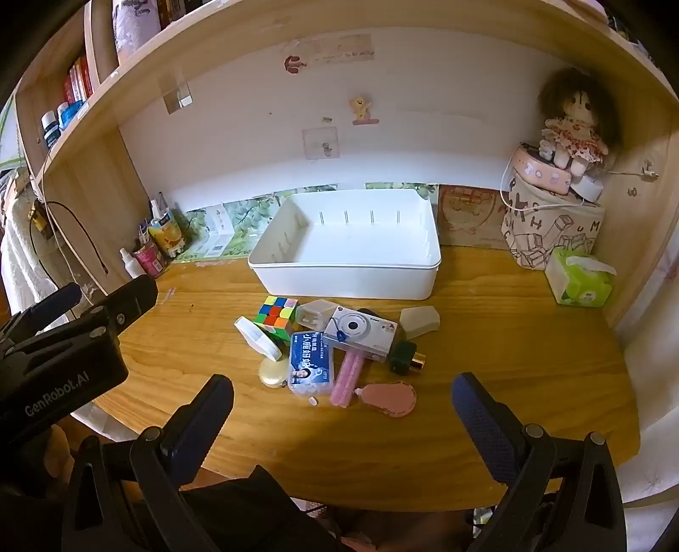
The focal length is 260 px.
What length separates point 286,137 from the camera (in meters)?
0.452

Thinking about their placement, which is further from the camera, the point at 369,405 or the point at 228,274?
the point at 228,274

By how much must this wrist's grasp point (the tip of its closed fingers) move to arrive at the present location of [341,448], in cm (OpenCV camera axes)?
(-0.4, 14.7, 16.0)

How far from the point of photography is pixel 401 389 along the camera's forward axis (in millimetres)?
316

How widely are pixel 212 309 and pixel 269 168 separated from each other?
326 millimetres

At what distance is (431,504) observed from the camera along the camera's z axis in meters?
0.224

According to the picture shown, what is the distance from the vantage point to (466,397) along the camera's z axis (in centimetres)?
9.4

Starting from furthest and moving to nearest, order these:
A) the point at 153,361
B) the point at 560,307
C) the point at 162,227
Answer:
the point at 162,227 > the point at 153,361 > the point at 560,307

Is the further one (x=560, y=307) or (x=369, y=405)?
(x=560, y=307)

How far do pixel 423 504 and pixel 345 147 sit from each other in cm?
59.4

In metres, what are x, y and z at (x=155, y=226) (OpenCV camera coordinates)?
(-0.505, -0.197, 0.554)

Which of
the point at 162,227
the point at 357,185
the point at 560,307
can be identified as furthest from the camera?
the point at 162,227

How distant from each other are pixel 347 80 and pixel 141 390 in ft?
2.274

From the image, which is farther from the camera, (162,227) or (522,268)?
(162,227)

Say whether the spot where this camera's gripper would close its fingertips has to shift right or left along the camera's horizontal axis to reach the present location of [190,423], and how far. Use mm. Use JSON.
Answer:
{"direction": "left", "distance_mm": 54}

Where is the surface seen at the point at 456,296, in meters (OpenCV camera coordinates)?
(0.191, -0.006, 0.417)

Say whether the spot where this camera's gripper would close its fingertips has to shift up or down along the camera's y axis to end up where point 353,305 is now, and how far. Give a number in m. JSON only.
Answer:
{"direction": "up", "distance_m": 0.028}

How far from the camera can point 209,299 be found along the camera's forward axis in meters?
0.501

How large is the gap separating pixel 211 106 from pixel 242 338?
1.615 feet

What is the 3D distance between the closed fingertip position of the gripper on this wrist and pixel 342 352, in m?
0.251

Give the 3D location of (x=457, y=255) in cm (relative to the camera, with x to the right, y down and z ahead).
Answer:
(22.6, -8.8, 48.3)

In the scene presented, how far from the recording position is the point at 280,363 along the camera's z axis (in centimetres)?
36.0

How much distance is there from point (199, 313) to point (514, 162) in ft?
2.298

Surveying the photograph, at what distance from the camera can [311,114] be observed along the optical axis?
1.351ft

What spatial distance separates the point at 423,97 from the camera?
0.353 metres

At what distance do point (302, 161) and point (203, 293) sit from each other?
0.356m

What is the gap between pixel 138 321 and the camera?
1.627ft
